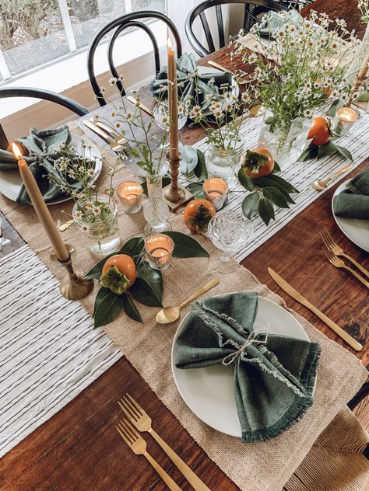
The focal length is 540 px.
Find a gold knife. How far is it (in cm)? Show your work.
Position in the image: (314, 310)
Endpoints: (268, 270), (361, 349)
Size in pixels = √((361 − 268)² + (349 − 270)²) = 122 px
Actual size ≈ 23.8 cm
Depth = focal length × actual size / size in pixels = 540 × 23.8 / 122 = 105.3 cm
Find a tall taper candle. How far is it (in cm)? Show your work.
Position in the image: (173, 102)
Endpoints: (168, 37), (174, 158)
Size in pixels = √((174 − 168)² + (158 − 37)²) = 121 px
Actual size ≈ 22.3 cm
Depth = focal length × actual size / size in pixels = 540 × 22.3 / 121 = 99.5 cm
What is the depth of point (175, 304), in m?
1.040
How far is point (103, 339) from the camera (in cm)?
100.1
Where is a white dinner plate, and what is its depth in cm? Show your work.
Position in the image: (219, 377)
Endpoints: (193, 412), (285, 309)
Size in pixels = √((285 − 193)² + (412 − 309)²) = 138 px
Actual size ≈ 23.6 cm
Depth = focal length × actual size / size in pixels = 540 × 23.6 / 138 = 92.3 cm
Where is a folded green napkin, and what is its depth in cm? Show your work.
Position in the image: (254, 363)
Endpoints: (193, 303), (300, 416)
Size in pixels = √((300 − 193)² + (416 − 303)²) = 156 px
Actual size ≈ 26.7 cm
Depth = focal length × actual size / size in pixels = 540 × 26.7 / 156 = 92.4 cm
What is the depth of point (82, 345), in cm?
99.3
